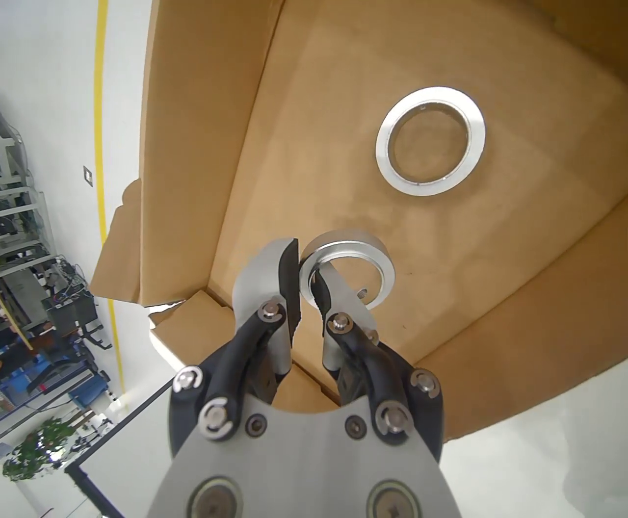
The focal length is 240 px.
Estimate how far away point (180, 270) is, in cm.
22.7
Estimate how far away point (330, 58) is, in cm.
12.6
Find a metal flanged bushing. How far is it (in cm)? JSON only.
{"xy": [445, 97], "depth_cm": 10.1}
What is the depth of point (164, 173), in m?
0.156
